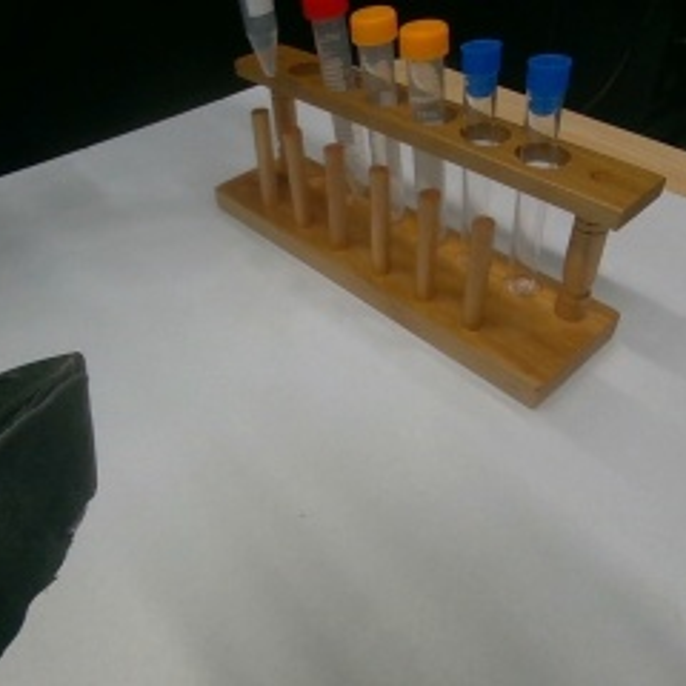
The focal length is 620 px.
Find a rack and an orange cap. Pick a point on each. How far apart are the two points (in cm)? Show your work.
Rack: at (521, 338), depth: about 28.2 cm
Orange cap: at (378, 35), depth: about 28.1 cm
Difference in the image plane: about 15.2 cm
Depth difference = 28.2 - 28.1 = 0.1 cm
Straight-line distance = sqrt(difference in the image plane^2 + depth difference^2) = sqrt(15.2^2 + 0.1^2) = 15.2 cm
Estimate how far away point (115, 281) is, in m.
0.353
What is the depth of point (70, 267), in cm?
36.6
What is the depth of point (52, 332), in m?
0.324
